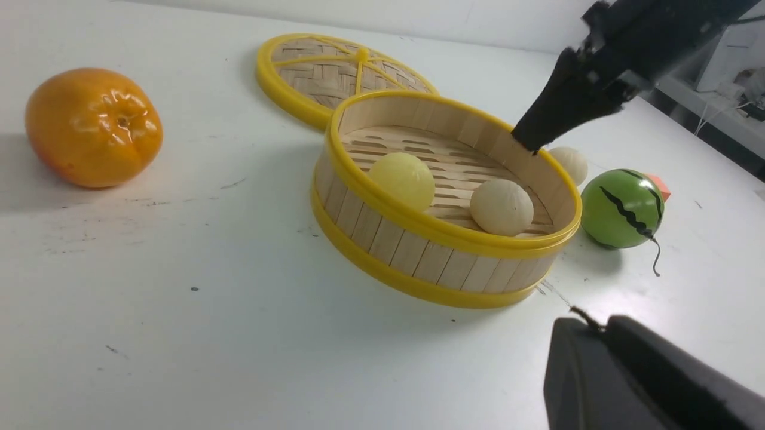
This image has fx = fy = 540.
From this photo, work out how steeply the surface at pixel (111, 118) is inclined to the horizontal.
51 deg

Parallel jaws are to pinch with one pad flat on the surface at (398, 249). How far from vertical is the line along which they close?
87 deg

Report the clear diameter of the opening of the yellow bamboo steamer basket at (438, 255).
20.6 centimeters

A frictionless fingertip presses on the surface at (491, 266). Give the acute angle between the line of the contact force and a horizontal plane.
1 deg

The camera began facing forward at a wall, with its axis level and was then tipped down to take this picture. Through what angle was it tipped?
34 deg

